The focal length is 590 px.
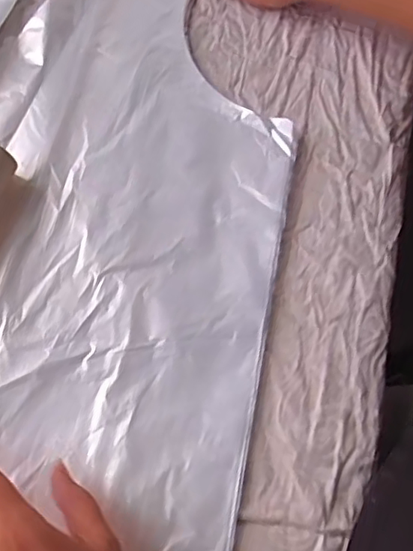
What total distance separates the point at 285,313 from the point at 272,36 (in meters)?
0.225

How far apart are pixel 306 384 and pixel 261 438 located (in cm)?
4.3

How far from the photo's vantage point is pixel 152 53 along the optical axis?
43.6cm

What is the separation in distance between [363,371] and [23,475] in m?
0.213

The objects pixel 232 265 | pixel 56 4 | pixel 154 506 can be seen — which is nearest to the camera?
pixel 154 506

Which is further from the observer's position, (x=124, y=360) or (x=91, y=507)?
(x=124, y=360)

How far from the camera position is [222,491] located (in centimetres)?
34.2

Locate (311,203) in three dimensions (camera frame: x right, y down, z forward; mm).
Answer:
(71, -50, 413)

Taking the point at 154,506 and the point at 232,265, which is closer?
the point at 154,506

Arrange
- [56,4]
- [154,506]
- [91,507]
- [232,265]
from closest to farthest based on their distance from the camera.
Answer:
[91,507] → [154,506] → [232,265] → [56,4]

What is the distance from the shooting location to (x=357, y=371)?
0.378m

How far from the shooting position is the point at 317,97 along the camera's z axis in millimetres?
442

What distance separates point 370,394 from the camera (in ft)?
1.236

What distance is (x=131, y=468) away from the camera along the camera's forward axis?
0.341 metres

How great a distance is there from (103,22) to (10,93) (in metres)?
0.089

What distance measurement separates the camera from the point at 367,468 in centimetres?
35.9

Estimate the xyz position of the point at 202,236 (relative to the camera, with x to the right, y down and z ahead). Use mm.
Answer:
(-4, -26, 393)

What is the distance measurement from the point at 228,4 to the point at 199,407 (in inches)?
12.43

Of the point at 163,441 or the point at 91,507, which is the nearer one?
the point at 91,507

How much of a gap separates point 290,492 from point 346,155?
0.751ft

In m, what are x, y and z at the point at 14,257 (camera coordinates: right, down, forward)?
(-0.125, -0.012, 0.379)

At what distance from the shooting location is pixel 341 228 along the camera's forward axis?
0.409m

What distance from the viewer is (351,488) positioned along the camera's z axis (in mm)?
354
